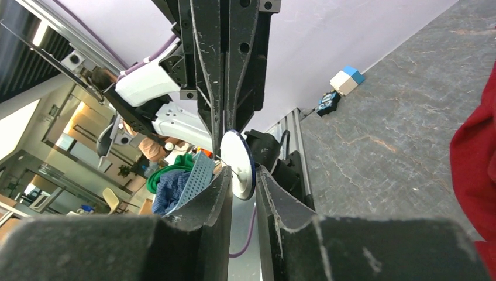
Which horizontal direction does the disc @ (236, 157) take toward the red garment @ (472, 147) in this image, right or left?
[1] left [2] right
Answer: 2
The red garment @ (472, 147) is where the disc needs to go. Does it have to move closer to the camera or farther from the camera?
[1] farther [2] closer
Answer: 1
